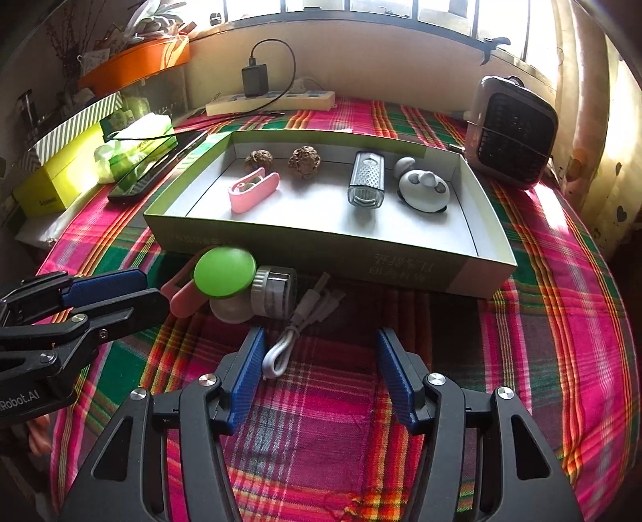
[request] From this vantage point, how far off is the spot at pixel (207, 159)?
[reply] 0.195 m
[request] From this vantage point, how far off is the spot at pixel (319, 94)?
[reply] 0.366 m
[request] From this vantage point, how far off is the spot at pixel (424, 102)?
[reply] 0.418 m
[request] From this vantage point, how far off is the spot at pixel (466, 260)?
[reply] 0.115 m
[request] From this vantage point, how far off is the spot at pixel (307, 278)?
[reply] 0.148 m
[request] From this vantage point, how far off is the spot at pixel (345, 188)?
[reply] 0.205 m
